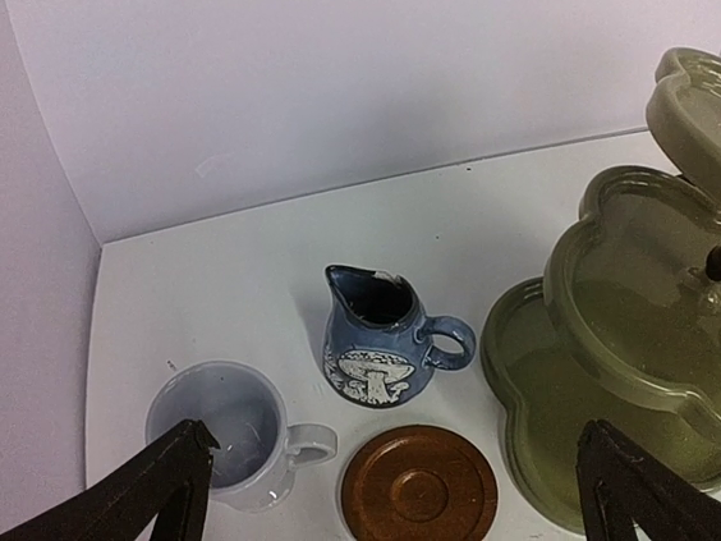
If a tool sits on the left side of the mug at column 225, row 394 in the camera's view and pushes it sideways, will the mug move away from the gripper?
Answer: no
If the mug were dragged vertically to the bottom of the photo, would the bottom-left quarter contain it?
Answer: yes
